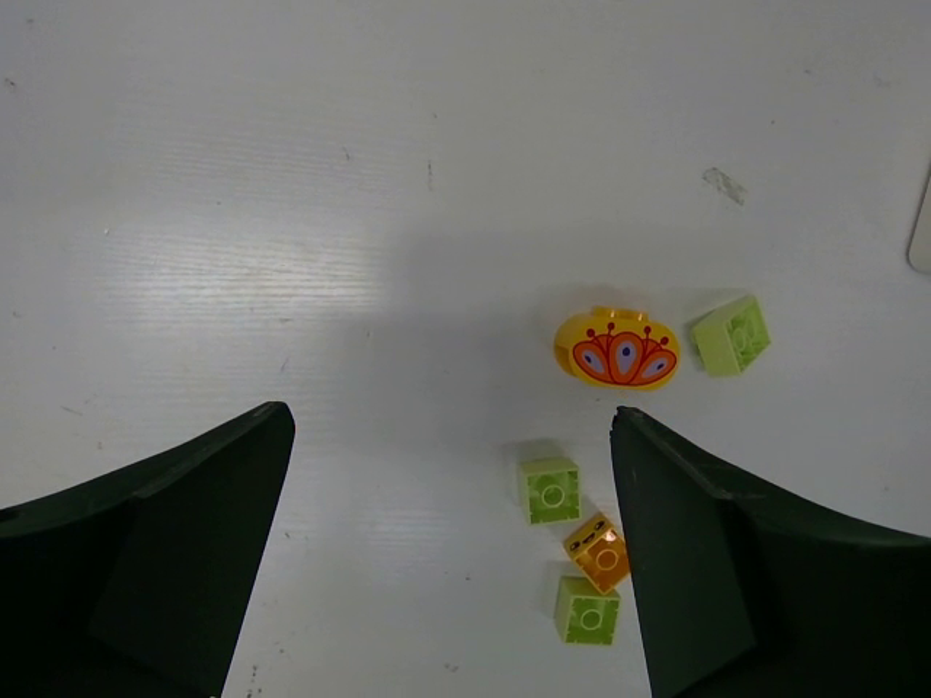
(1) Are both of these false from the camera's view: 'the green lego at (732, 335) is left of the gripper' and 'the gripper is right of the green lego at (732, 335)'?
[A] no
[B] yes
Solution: B
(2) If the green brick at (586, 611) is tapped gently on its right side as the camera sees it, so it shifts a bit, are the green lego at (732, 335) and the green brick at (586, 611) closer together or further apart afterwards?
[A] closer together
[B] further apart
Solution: B
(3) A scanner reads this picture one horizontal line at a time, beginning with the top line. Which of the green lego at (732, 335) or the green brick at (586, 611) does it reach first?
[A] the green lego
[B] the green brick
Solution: A
